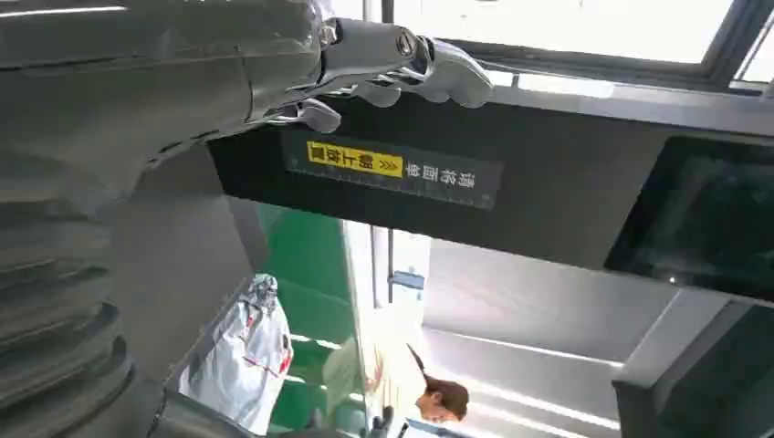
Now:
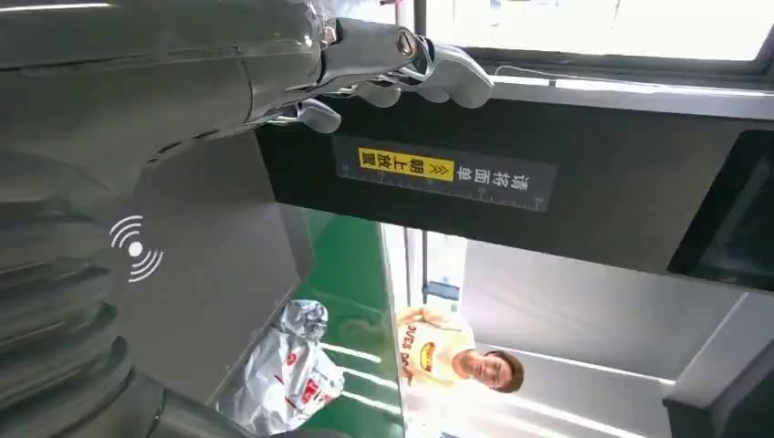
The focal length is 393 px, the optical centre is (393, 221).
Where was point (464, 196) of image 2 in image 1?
[412, 192]
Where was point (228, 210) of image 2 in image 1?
[169, 202]
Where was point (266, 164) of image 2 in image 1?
[212, 155]
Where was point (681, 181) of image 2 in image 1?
[616, 182]
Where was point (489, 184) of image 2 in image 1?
[437, 181]
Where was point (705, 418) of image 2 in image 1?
[648, 397]
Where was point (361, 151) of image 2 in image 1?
[310, 145]
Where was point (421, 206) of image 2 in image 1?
[370, 201]
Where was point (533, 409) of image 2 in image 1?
[488, 392]
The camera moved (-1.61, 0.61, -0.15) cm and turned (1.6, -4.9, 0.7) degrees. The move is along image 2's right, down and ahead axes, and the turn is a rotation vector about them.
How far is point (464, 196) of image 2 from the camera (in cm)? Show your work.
In image 1: (412, 192)
Lens distortion: small
Corrected for the turn = (412, 192) rotated by (-1.6, 4.9, -0.7) degrees = (446, 202)
Parallax in x = 446 - 464 = -18 px
Pixels from centre = 446 - 393 = 53 px
Depth = (focal length × move right - pixels from centre × move ahead) / parallax = (393 × (-1.61) - 53 × (-0.15)) / (-18) = (-632.73 - (-7.95)) / (-18) = -624.78 / (-18) = 34.7 cm
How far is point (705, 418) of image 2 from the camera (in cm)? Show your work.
In image 1: (648, 397)
Lens distortion: small
Corrected for the turn = (648, 397) rotated by (-1.6, 4.9, -0.7) degrees = (705, 418)
Parallax in x = 705 - 705 = 0 px, too small to triangulate
Depth by eye ≈ 304.7 cm
